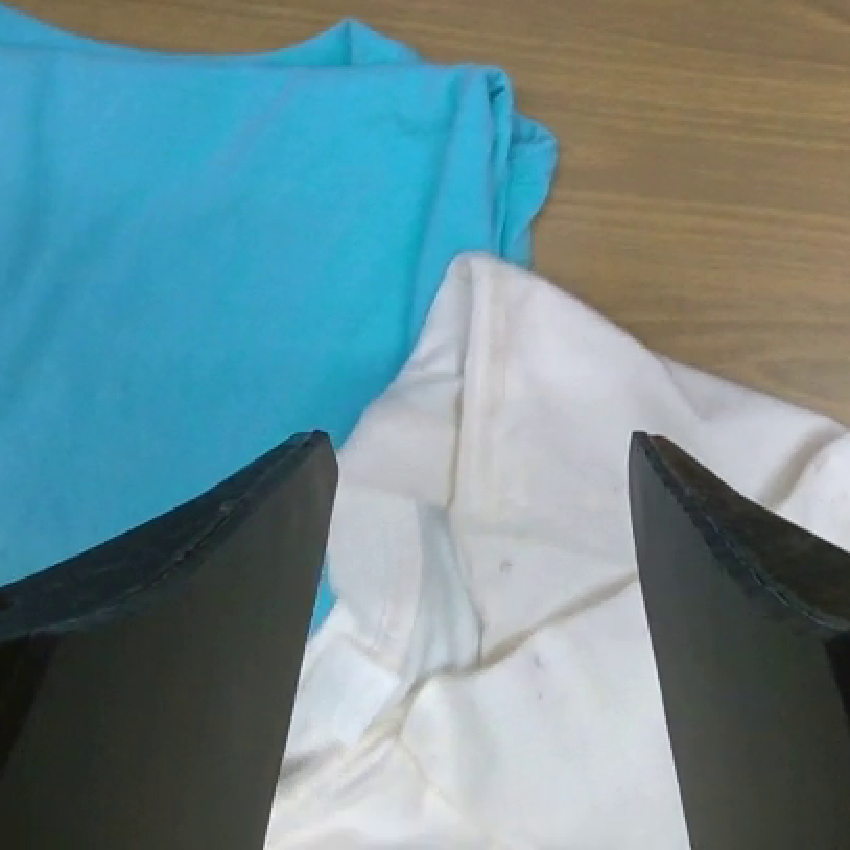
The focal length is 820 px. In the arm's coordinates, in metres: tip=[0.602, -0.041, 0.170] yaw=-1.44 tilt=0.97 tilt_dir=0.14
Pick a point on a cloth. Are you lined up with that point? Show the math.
Cloth: at (479, 709)
Spot straight below the gripper: (499, 438)
Error right in the image ≈ -0.008 m
Error up in the image ≈ -0.094 m
Image right, in the arm's axes = (cos(yaw), sin(yaw)) = (cos(-1.44), sin(-1.44)) = (0.130, -0.991)
Image up, in the arm's axes = (-sin(yaw), cos(yaw)) = (0.991, 0.130)
Move = error right * image right + error up * image up = -0.008 * (0.130, -0.991) + (-0.094) * (0.991, 0.130) = (-0.094, -0.004) m
New position = tip + move = (0.602, -0.041) + (-0.094, -0.004) = (0.508, -0.045) m
Length of the move = sqrt((-0.094)^2 + (-0.004)^2) = 0.094 m
Lined up (within 0.02 m)? 0.094 >= 0.02, so no
